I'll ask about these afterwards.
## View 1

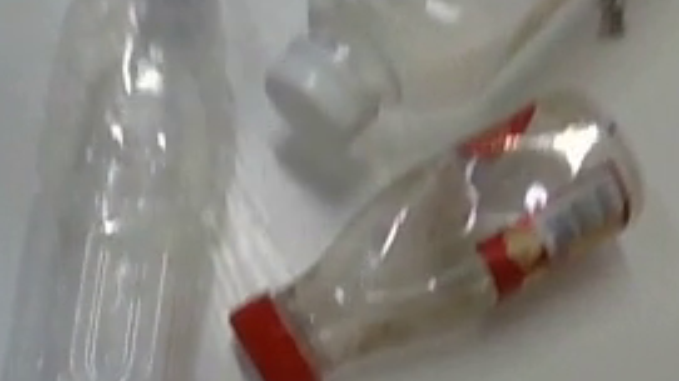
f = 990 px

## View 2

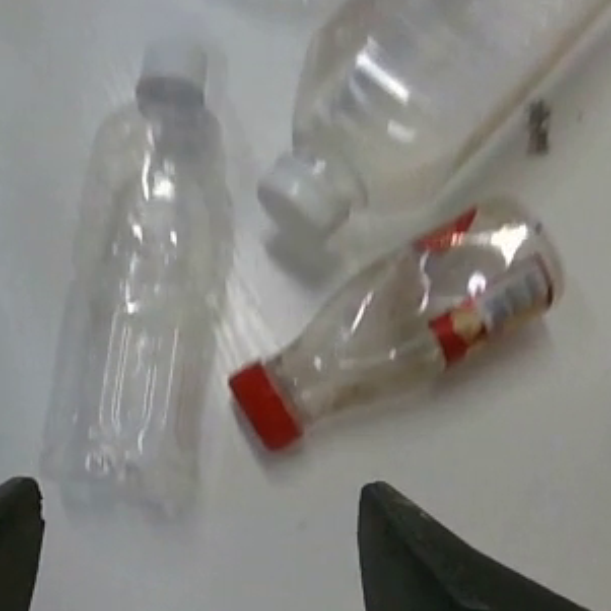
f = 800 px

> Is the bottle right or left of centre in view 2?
Right.
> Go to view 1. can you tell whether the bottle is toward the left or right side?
Right.
